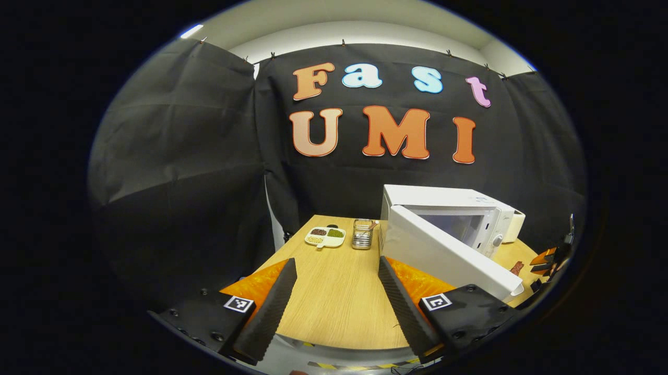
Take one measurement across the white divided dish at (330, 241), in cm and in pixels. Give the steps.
Actual span ≈ 16.6 cm
Edge pixels: (305, 237), (344, 239)
Span in pixels = √((344 - 305)² + (239 - 237)²) = 39 px
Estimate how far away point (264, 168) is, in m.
1.101
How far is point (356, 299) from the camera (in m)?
0.351
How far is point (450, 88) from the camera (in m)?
0.639
